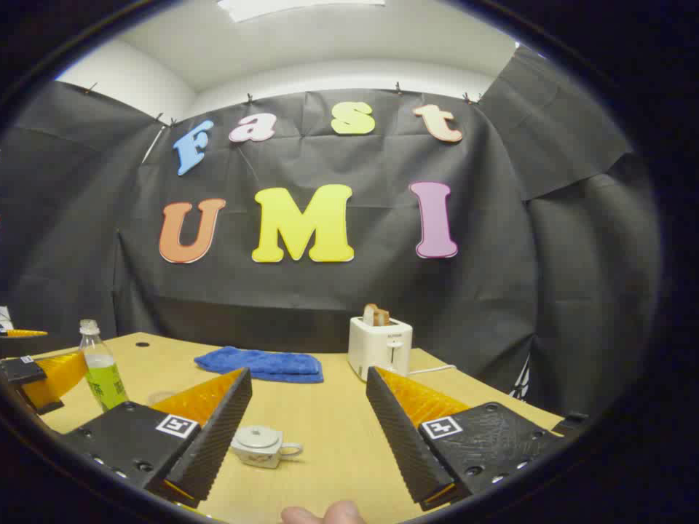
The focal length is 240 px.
Comparing the spot at pixel column 401, row 356 and the spot at pixel column 480, row 215, the smaller distance from the camera belongs to the spot at pixel column 401, row 356.
The spot at pixel column 195, row 292 is farther from the camera than the spot at pixel column 203, row 375 by 27 centimetres.
From where the picture was taken, the spot at pixel column 314, row 354 is about 71 centimetres away.
Of the pair the spot at pixel column 488, row 169 and the spot at pixel column 130, row 341, the one farther out is the spot at pixel column 488, row 169.
Straight-line distance, the spot at pixel column 203, row 375 to the spot at pixel column 314, row 354: 37 centimetres.
